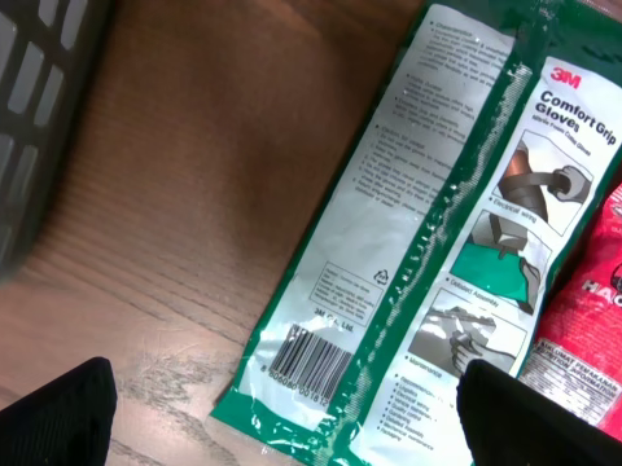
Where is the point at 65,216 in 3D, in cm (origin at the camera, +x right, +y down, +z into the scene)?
(-13.5, -0.9, 22.1)

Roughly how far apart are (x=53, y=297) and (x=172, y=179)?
0.092 m

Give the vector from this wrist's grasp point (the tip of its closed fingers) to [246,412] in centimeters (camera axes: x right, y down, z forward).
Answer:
(-2.6, 6.1, 12.6)

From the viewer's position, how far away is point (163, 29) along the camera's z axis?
228 mm

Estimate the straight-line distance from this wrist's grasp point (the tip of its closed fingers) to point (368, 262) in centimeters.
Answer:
13.8

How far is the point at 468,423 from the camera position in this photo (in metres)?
0.094

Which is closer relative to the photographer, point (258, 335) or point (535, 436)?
point (535, 436)

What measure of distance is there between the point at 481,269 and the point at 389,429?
97mm

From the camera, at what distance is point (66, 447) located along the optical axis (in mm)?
77

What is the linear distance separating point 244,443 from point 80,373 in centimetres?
17.4

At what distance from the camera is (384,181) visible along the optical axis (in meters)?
0.228

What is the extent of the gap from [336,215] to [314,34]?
0.103 m

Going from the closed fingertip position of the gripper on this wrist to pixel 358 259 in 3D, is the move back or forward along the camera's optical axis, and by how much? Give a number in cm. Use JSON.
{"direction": "forward", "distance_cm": 13.2}

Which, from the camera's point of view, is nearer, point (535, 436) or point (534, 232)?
point (535, 436)

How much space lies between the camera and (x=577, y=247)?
0.241 m

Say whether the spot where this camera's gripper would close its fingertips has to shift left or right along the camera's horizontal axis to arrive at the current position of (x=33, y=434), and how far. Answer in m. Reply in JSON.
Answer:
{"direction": "left", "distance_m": 0.038}

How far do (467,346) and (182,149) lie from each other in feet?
0.609

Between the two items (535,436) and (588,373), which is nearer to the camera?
(535,436)

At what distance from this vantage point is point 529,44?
235mm

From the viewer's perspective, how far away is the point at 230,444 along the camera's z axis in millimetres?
229

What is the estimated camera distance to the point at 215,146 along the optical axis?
230 millimetres

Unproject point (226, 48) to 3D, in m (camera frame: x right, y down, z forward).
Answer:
(-0.047, -0.103, 0.232)

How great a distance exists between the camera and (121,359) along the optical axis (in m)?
0.223

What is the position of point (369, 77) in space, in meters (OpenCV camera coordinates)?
(0.033, -0.088, 0.240)

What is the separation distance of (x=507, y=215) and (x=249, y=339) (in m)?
0.151
